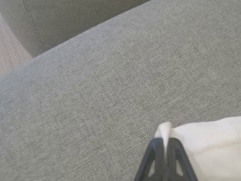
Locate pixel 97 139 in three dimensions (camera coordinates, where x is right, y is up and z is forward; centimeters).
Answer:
(-1.2, -2.7, 13.2)

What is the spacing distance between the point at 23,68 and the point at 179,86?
10.5 cm

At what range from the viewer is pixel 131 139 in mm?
127

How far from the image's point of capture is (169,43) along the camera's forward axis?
0.152m

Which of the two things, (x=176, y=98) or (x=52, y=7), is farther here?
(x=52, y=7)

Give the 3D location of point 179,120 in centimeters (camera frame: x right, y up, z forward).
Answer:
(3.2, -1.6, 12.6)

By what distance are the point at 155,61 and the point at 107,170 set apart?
0.231ft

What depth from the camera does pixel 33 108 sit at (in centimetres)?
15.3

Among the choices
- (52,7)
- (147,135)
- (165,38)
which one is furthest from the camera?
(52,7)

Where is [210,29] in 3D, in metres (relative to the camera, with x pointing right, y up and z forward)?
(0.057, 0.039, 0.150)

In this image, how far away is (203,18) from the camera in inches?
6.14

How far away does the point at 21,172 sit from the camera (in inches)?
5.28

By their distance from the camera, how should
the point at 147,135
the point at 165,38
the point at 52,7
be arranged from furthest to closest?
the point at 52,7
the point at 165,38
the point at 147,135

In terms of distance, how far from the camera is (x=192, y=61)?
0.464ft

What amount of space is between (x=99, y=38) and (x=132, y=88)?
48mm

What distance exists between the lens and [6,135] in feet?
0.483

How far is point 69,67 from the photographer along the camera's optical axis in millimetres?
163

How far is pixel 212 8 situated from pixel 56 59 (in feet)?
0.354

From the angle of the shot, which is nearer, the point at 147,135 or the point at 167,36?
the point at 147,135

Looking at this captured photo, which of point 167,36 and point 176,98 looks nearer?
point 176,98

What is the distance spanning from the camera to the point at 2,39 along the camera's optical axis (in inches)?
25.98

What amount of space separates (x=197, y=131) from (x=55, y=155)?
77 mm

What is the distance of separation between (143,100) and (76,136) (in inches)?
1.65
